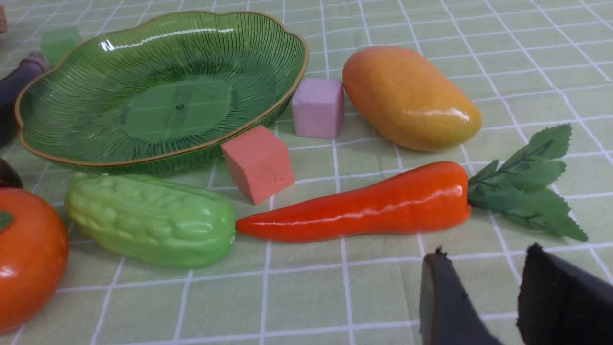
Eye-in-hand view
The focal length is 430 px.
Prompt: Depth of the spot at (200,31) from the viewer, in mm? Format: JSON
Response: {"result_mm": 460}

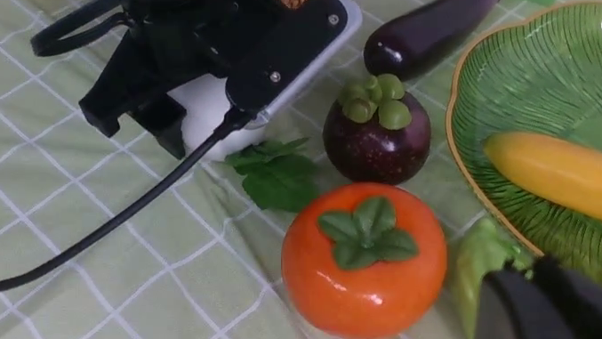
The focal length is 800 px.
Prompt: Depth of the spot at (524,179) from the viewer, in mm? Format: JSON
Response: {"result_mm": 500}

